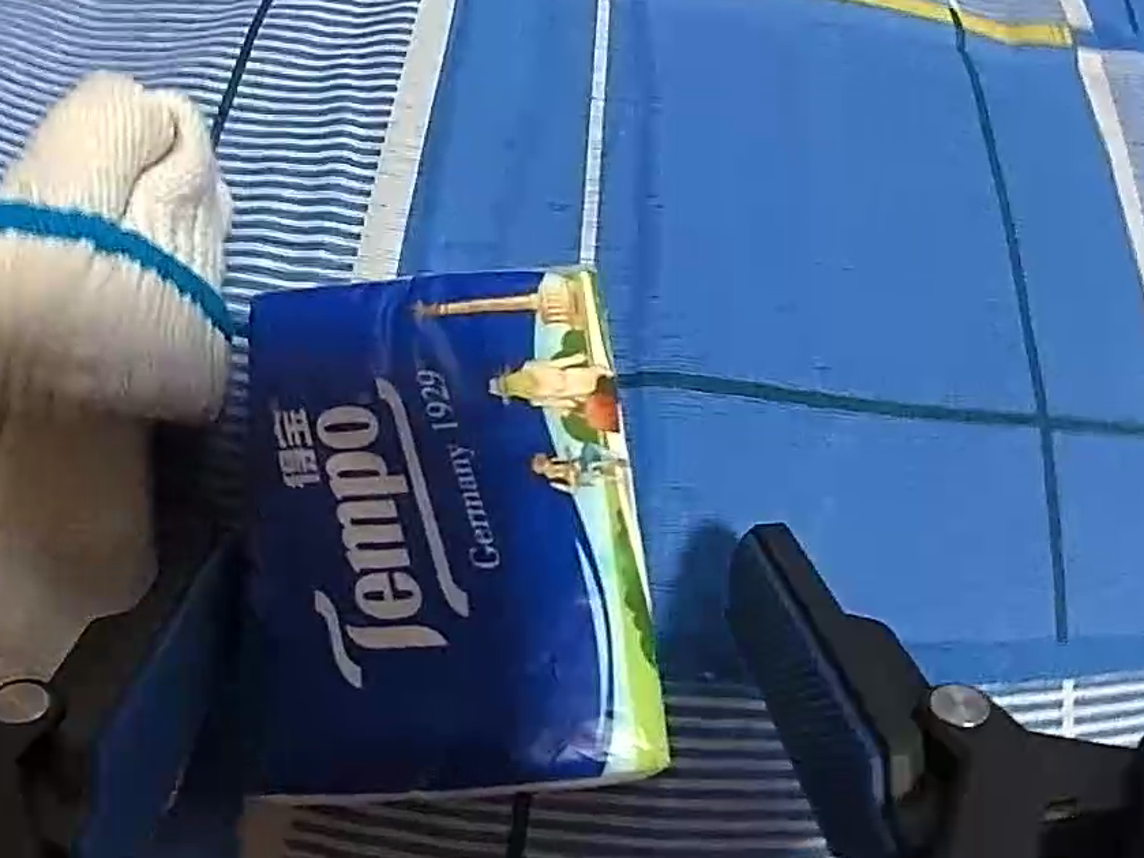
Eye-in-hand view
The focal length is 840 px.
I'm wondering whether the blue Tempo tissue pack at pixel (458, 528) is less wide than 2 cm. No
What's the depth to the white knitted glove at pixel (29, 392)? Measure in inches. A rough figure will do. Depth: 4 in.
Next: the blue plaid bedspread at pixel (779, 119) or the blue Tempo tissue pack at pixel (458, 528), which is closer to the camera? Closer: the blue Tempo tissue pack
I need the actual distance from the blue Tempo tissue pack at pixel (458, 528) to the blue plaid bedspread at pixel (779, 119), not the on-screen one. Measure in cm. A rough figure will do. My estimate is 11 cm.
